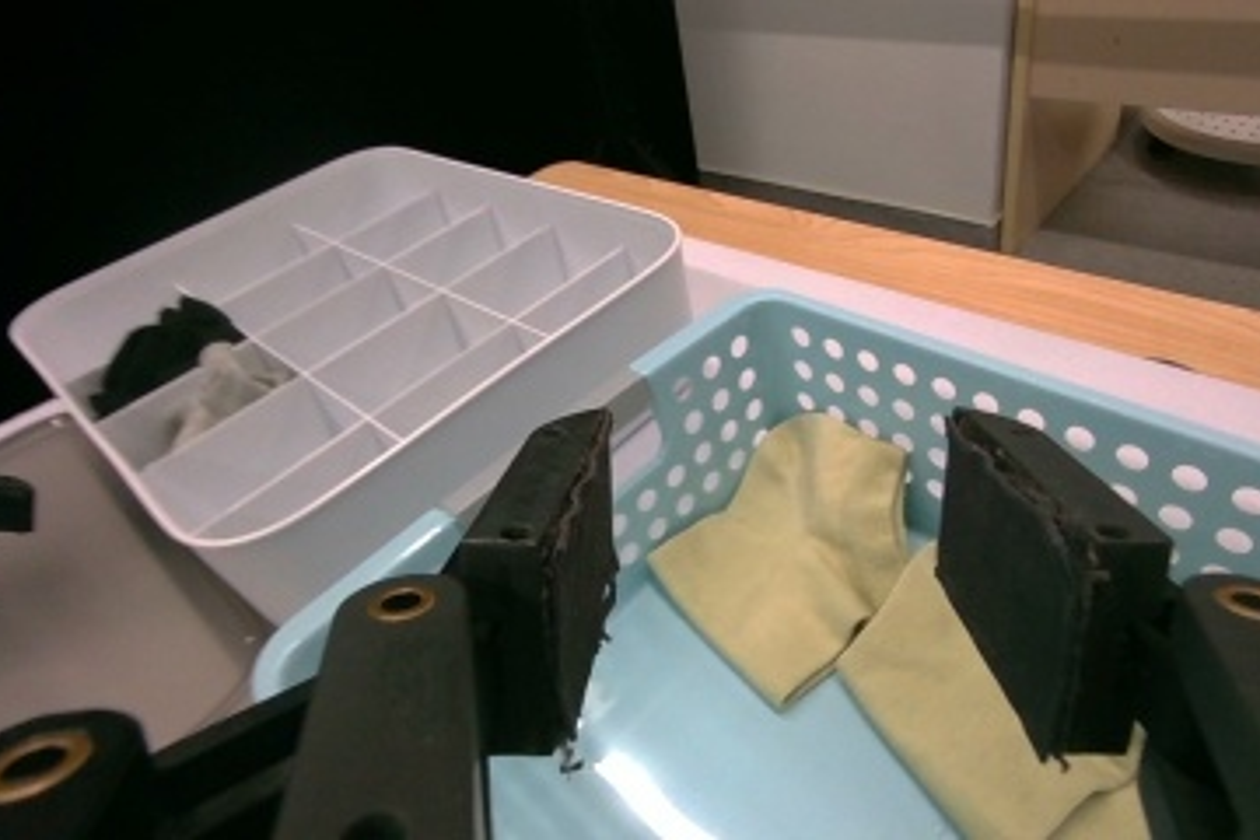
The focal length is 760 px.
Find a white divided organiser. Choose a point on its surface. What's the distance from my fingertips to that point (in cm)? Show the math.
Where the fingertips would meet: pixel (775, 464), depth: about 11.2 cm
White divided organiser: pixel (432, 292), depth: about 39.8 cm
Ahead = object depth - fingertip depth = 39.8 - 11.2 = 28.6 cm
Right of the fingertips: about -15.7 cm
Down from the fingertips: about -7.3 cm
Straight-line distance = sqrt(ahead^2 + right^2 + down^2) = sqrt(28.6^2 + (-15.7)^2 + (-7.3)^2) = 33.4 cm
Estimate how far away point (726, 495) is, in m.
0.31
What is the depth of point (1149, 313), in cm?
40.3
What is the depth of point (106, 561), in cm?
36.1
